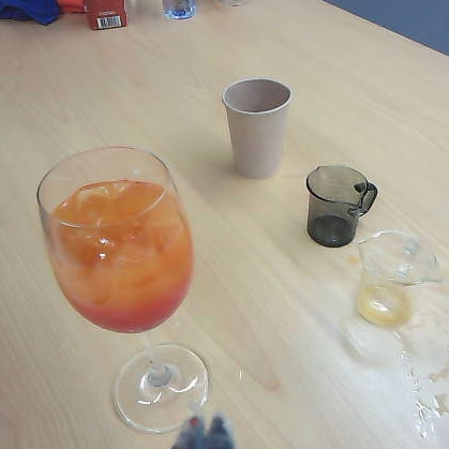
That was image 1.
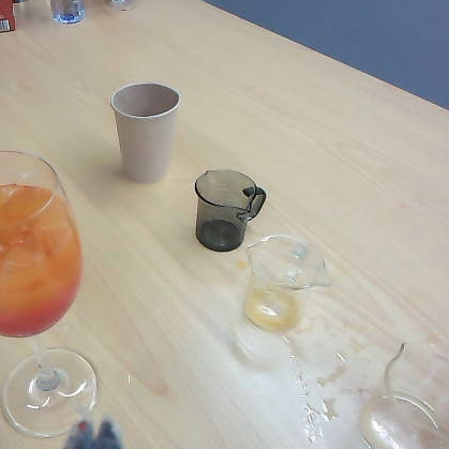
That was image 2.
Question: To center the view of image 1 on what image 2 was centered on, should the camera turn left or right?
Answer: right

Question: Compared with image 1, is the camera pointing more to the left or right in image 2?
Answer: right

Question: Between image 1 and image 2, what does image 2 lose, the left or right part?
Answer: left

